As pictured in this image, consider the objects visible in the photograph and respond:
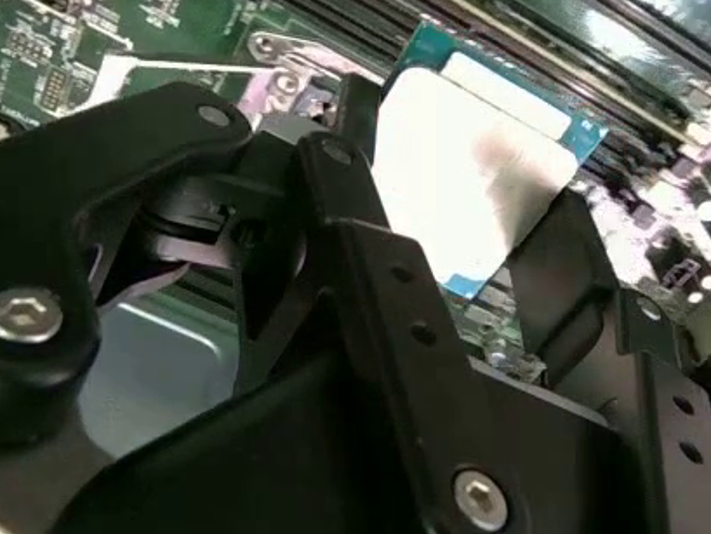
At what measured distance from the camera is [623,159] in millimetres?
225

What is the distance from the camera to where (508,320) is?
0.276 metres

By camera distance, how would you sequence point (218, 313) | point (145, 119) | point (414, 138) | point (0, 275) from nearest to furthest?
point (0, 275), point (145, 119), point (414, 138), point (218, 313)

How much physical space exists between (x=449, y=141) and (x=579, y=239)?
3.2 centimetres

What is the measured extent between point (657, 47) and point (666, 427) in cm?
15.9

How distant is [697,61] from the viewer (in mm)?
201

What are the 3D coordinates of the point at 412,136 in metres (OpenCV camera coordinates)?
(0.012, -0.026, 0.138)

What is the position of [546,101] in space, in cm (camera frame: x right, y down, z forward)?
(3.9, -3.3, 13.6)

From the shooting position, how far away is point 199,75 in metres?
0.226

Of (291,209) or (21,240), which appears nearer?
(21,240)

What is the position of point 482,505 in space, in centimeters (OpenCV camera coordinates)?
(1.2, 2.1, 6.3)

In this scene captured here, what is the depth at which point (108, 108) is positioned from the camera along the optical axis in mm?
94

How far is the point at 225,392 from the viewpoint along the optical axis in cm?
27.2

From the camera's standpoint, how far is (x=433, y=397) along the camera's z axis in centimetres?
7.0

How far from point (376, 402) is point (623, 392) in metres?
0.043

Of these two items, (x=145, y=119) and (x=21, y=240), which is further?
(x=145, y=119)

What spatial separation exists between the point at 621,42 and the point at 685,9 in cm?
2.1

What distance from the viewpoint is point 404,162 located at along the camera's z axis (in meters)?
0.141

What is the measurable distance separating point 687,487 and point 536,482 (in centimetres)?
1.7

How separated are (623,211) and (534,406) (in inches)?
6.93

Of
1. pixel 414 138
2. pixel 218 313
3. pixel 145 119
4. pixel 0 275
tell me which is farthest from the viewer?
pixel 218 313

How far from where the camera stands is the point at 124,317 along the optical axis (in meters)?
0.275

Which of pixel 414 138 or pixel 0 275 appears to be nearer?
pixel 0 275
